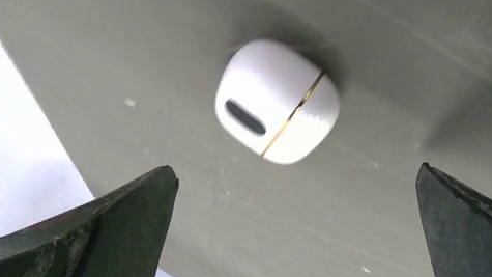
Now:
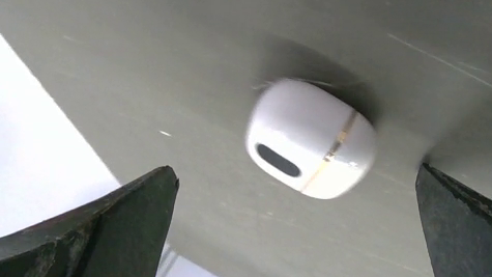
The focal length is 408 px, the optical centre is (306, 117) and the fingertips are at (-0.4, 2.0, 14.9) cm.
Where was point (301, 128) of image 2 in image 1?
[271, 85]
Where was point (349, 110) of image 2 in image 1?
[317, 71]
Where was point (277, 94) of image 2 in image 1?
[251, 51]
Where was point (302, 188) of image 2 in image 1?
[264, 150]
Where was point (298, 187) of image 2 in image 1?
[260, 149]
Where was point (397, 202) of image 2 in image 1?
[354, 177]
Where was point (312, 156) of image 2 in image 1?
[278, 112]
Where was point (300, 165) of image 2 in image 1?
[265, 123]
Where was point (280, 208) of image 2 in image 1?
[239, 186]
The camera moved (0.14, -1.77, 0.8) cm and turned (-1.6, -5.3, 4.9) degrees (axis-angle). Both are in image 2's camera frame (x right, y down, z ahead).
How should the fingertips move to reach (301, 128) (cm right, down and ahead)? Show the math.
In image 1: (271, 85)
Lens distortion: small
Corrected for the turn = (271, 85) rotated by (1.6, 5.3, -4.9) degrees = (306, 75)
Parallax in y = 75 - 128 = -53 px
Pixels from centre = 75 - 117 = -42 px
Depth = (focal length · move down - pixels from centre · move ahead) / parallax = (408 · (-1.77) - (-42) · 0.8) / (-53) = (-722.16 - (-33.6)) / (-53) = -688.56 / (-53) = 13.0 cm
Right of the camera = (x - centre x) · depth / focal length = (301 - 306) · 13.0 / 408 = -0.2 cm
Down from the camera = (y - centre y) · depth / focal length = (128 - 117) · 13.0 / 408 = 0.4 cm
From the fingertips = (right, down, depth) - fingertips = (-0.2, 0.4, 13.0) - (-0.4, 2.0, 14.9) = (0.2, -1.6, -1.9) cm
Between the fingers? no
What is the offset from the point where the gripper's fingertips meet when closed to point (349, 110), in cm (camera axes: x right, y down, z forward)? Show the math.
In image 1: (317, 71)
Lens distortion: small
Corrected for the turn = (317, 71) rotated by (1.6, 5.3, -4.9) degrees = (351, 57)
Parallax in y = 57 - 110 = -53 px
Pixels from centre = 57 - 117 = -60 px
Depth = (focal length · move down - pixels from centre · move ahead) / parallax = (408 · (-1.77) - (-60) · 0.8) / (-53) = (-722.16 - (-48)) / (-53) = -674.16 / (-53) = 12.7 cm
Right of the camera = (x - centre x) · depth / focal length = (349 - 306) · 12.7 / 408 = 1.3 cm
Down from the camera = (y - centre y) · depth / focal length = (110 - 117) · 12.7 / 408 = -0.2 cm
From the fingertips = (right, down, depth) - fingertips = (1.3, -0.2, 12.7) - (-0.4, 2.0, 14.9) = (1.7, -2.2, -2.2) cm
Between the fingers? no
